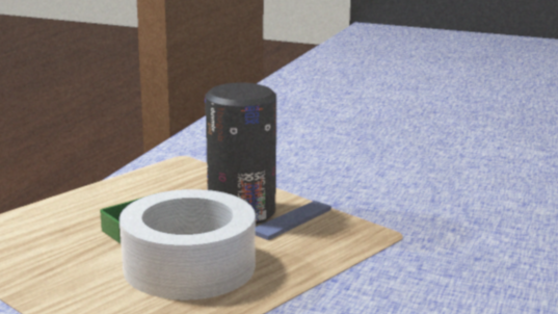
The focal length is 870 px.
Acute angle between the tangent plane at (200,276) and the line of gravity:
0 deg
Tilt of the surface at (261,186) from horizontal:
90 deg
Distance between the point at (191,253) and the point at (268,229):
5.5 inches
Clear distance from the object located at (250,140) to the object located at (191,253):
1.3 inches
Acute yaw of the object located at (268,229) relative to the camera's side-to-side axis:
49 deg
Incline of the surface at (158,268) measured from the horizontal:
90 deg
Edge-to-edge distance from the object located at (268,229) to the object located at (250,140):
0.2 inches
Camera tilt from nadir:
70 deg
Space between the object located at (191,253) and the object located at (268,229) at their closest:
1.1 inches
